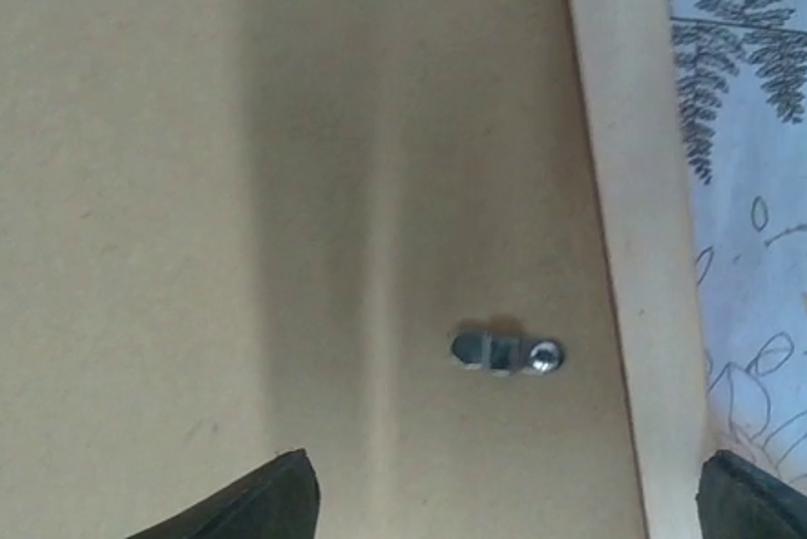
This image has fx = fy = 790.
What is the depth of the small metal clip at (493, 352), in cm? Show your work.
Physical size ≈ 2.5 cm
Edges: (451, 347), (563, 362)
Size in pixels = sqrt((563 - 451)^2 + (362 - 347)^2) = 113 px
Distance = focal length * physical size / size in pixels = 790 * 2.5 / 113 = 17.5 cm
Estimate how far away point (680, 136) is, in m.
0.151
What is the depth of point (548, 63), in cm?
15.0
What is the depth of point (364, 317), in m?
0.174
